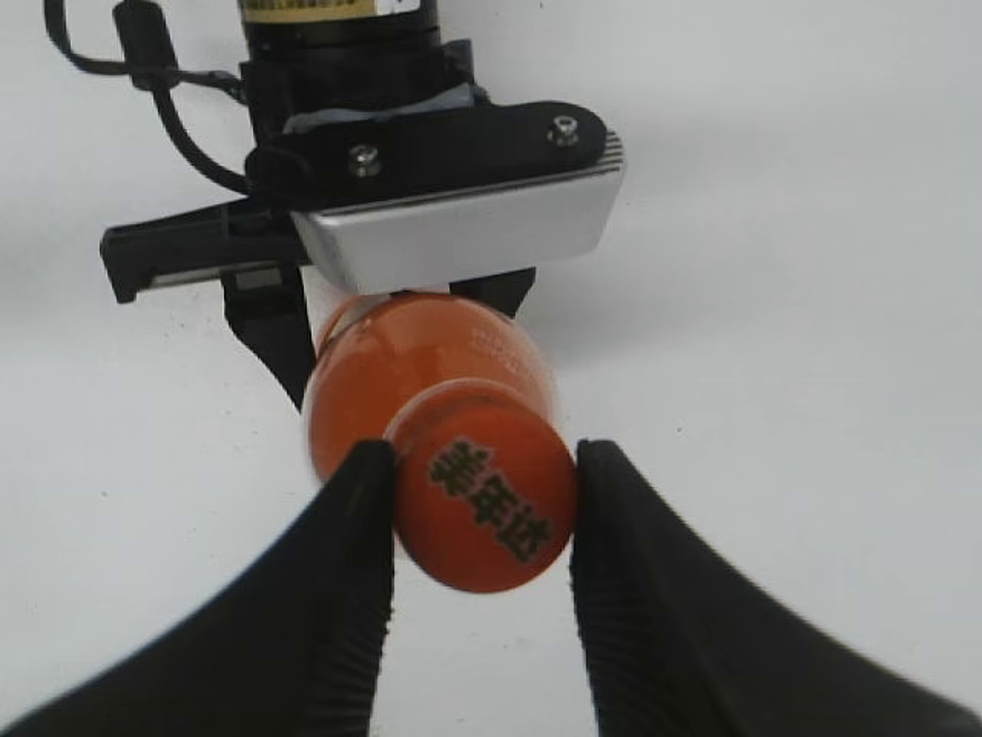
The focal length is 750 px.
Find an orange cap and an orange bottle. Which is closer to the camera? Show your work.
Orange cap: at (485, 492), depth: about 11.1 cm
Orange bottle: at (454, 361), depth: about 16.1 cm
Depths: 11.1 < 16.1
Closer: orange cap
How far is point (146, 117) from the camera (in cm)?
31.1
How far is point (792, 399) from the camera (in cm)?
40.9
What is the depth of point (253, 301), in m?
0.239
